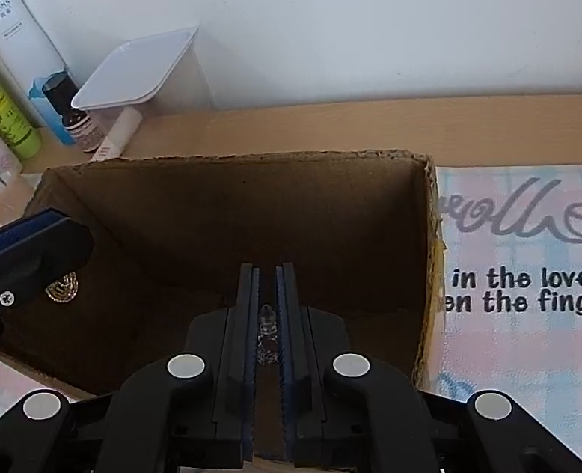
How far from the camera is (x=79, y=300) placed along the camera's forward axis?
9.00 inches

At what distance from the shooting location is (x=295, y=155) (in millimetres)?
156

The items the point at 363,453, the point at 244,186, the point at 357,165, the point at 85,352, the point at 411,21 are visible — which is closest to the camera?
the point at 363,453

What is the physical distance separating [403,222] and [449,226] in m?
0.107

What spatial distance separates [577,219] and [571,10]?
0.488 ft

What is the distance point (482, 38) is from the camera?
29.0 cm

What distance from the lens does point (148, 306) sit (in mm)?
276

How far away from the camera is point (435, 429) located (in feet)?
0.239

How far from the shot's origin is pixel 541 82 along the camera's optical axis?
30.2cm

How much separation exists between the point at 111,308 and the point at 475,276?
204mm

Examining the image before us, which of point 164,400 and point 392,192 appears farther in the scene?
point 392,192

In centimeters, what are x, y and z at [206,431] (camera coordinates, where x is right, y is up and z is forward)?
(-1.4, -3.3, 7.2)

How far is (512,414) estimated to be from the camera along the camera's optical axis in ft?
0.230

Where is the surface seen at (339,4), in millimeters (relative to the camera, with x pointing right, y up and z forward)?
(37, 165, 301)

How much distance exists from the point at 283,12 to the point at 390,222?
0.225m

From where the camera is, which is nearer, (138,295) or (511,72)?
(138,295)

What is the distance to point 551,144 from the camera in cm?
27.1
